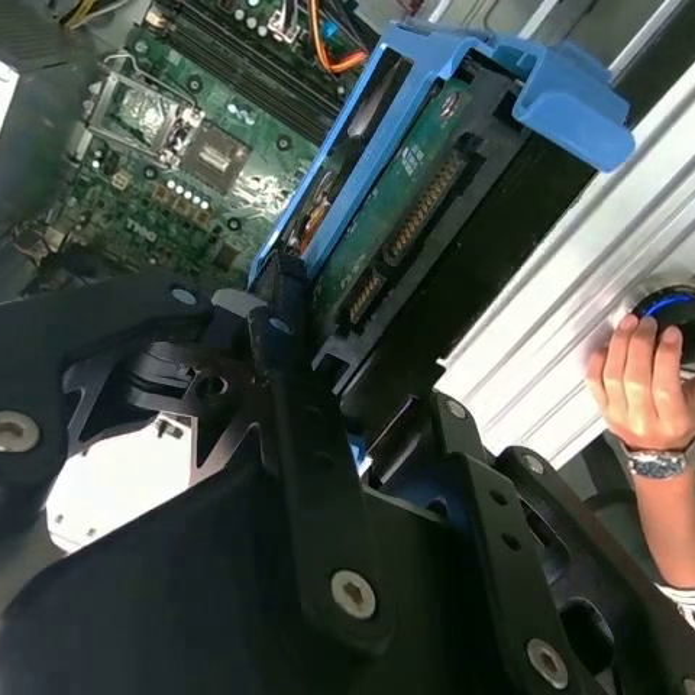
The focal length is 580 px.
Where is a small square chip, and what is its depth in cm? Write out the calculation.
Position in the image: (216, 158)
Edge pixels: (191, 143), (240, 171)
Size in the image = sqrt((240 - 191)^2 + (171 - 143)^2) = 56 px
Physical size ≈ 4.1 cm
Distance = focal length * physical size / size in the image = 580 * 4.1 / 56 = 42.5 cm
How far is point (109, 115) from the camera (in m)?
0.421
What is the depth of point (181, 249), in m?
0.473
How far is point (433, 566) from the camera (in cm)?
8.1
